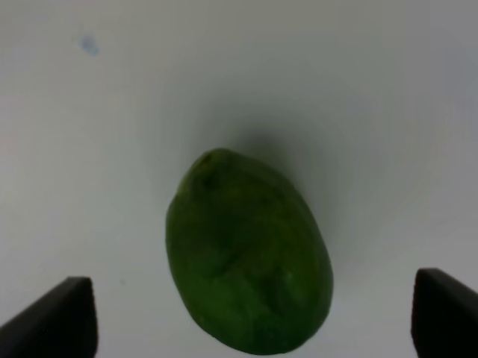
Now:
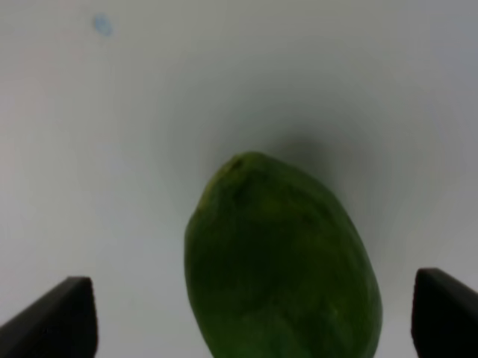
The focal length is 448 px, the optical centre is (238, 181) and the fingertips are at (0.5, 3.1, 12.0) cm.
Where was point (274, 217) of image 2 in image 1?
[236, 199]
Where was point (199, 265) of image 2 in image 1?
[176, 240]
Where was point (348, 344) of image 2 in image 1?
[301, 301]
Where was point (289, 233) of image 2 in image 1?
[248, 211]
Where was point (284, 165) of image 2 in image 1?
[244, 158]
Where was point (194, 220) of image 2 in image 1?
[173, 205]
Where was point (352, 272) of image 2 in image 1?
[302, 243]
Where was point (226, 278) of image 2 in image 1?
[198, 249]
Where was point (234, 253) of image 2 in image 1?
[204, 229]
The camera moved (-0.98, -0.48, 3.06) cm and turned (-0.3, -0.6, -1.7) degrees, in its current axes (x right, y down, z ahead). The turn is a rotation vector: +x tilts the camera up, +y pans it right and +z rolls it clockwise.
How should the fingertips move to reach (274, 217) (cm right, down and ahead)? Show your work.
Same point in image 1: (236, 199)
Lens distortion: small
Corrected for the turn = (236, 199) rotated by (0.3, 0.6, 1.7) degrees = (240, 197)
Parallax in x = 240 - 274 = -34 px
Pixels from centre = 240 - 238 = 2 px
Depth = (focal length * move right - pixels from centre * move ahead) / parallax = (448 * (-0.98) - 2 * 3.06) / (-34) = (-439.04 - 6.12) / (-34) = -445.16 / (-34) = 13.1 cm
Right of the camera = (x - centre x) * depth / focal length = (274 - 238) * 13.1 / 448 = 1.1 cm
Down from the camera = (y - centre y) * depth / focal length = (217 - 181) * 13.1 / 448 = 1.1 cm
From the fingertips = (right, down, depth) - fingertips = (1.1, 1.1, 13.1) - (0.5, 3.1, 12.0) = (0.6, -2.0, 1.1) cm
Would closing now pinch that exact spot? no
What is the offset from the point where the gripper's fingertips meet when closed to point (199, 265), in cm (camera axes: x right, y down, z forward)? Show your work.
Same point in image 1: (176, 240)
Lens distortion: small
Corrected for the turn = (176, 240) rotated by (0.3, 0.6, 1.7) degrees = (179, 236)
Parallax in y = 236 - 265 = -29 px
Pixels from centre = 236 - 181 = 55 px
Depth = (focal length * move down - pixels from centre * move ahead) / parallax = (448 * (-0.48) - 55 * 3.06) / (-29) = (-215.04 - 168.3) / (-29) = -383.34 / (-29) = 13.2 cm
Right of the camera = (x - centre x) * depth / focal length = (199 - 238) * 13.2 / 448 = -1.1 cm
Down from the camera = (y - centre y) * depth / focal length = (265 - 181) * 13.2 / 448 = 2.5 cm
From the fingertips = (right, down, depth) - fingertips = (-1.1, 2.5, 13.2) - (0.5, 3.1, 12.0) = (-1.6, -0.6, 1.2) cm
Would closing now pinch that exact spot? maybe
